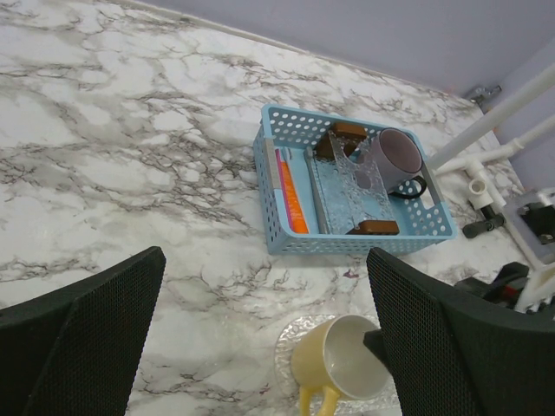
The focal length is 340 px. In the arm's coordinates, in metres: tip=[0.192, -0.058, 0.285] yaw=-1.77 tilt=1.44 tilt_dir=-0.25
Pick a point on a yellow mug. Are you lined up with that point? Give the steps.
Yellow mug: pixel (318, 366)
Where the gripper would land if lowered straight down: (177, 353)
Offset right in the picture ~ 0.122 m
Offset up in the picture ~ -0.017 m
Picture right, in the arm's axes = (cos(yaw), sin(yaw)) = (cos(-1.77), sin(-1.77)) = (-0.198, -0.980)
Picture up, in the arm's axes = (-sin(yaw), cos(yaw)) = (0.980, -0.198)
Move = offset right * picture right + offset up * picture up = 0.122 * (-0.198, -0.980) + (-0.017) * (0.980, -0.198) = (-0.041, -0.116) m
New position = tip + move = (0.192, -0.058) + (-0.041, -0.116) = (0.151, -0.174) m
Length of the move = sqrt((-0.041)**2 + (-0.116)**2) = 0.123 m
Lined up (within 0.02 m)? 0.123 >= 0.02, so no
